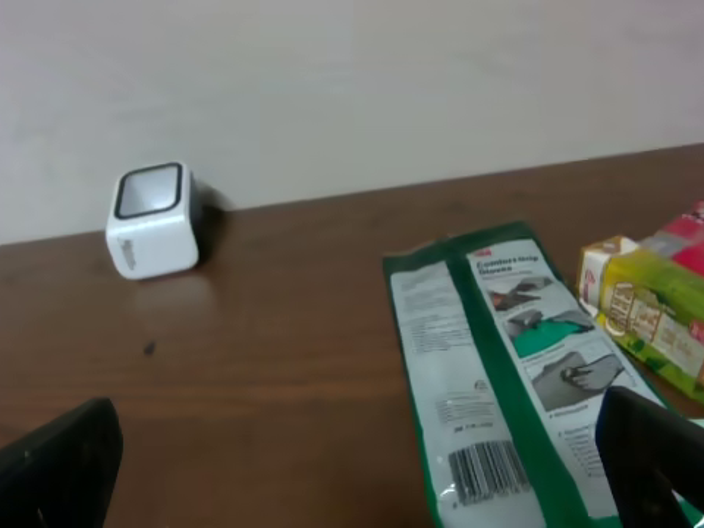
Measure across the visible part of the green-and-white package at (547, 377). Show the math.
Actual size ≈ 12.7 cm
Opposite edges: (414, 403), (627, 362)
Size in pixels = √((627 − 414)² + (403 − 362)²) = 217 px
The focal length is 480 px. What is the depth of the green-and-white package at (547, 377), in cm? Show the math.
Distance = focal length × actual size / size in pixels = 480 × 12.7 / 217 = 28.1 cm
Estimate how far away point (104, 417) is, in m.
0.089
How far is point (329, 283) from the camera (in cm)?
45.0
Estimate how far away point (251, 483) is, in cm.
28.0
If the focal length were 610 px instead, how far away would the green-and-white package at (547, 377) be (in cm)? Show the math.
Distance = focal length × actual size / size in pixels = 610 × 12.7 / 217 = 35.7 cm
